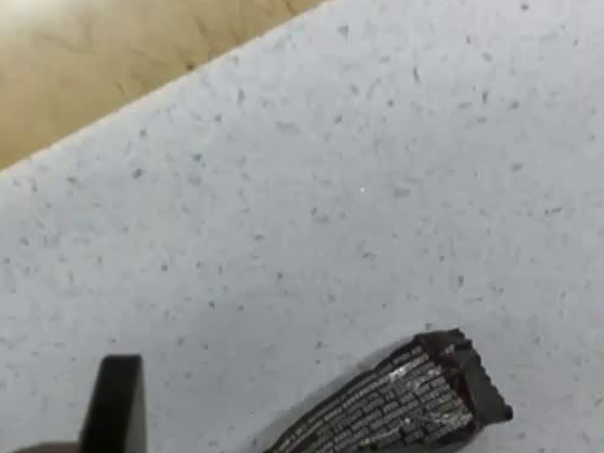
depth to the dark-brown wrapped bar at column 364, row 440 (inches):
10
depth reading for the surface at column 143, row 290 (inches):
10
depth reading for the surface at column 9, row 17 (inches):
15
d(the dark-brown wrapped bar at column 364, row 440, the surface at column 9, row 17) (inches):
9
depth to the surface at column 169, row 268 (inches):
10
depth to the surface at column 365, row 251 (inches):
10
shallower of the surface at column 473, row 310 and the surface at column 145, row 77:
surface at column 473, row 310
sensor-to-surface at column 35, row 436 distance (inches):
10
